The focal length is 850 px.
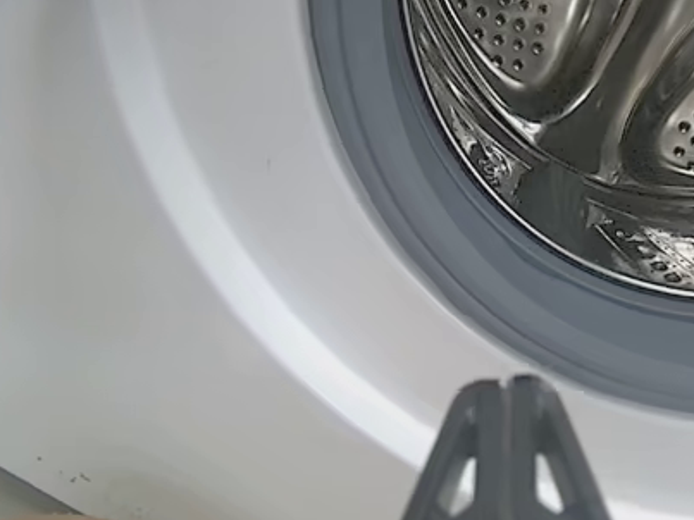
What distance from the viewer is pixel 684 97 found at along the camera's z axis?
68.8 cm

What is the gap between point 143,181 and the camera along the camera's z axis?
390mm

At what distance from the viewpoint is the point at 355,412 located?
42.7 cm

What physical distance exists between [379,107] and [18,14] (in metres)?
0.141

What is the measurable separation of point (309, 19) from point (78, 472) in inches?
12.31

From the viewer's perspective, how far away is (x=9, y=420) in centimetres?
52.0

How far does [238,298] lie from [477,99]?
16.15 inches

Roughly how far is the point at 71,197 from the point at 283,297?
0.100 metres

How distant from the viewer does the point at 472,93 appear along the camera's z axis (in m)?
0.754

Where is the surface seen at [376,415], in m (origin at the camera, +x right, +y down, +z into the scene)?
(0.014, 0.078, 0.430)

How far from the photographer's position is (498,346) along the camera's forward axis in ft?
1.306

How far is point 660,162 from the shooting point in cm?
72.4

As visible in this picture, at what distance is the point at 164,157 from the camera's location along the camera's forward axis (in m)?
0.392

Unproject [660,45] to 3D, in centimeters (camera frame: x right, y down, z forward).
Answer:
(24.9, -17.4, 67.2)

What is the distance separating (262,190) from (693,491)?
10.01 inches

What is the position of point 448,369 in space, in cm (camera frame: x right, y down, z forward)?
(4.9, 5.3, 41.5)

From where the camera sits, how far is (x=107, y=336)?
1.483ft

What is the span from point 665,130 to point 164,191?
1.556 ft
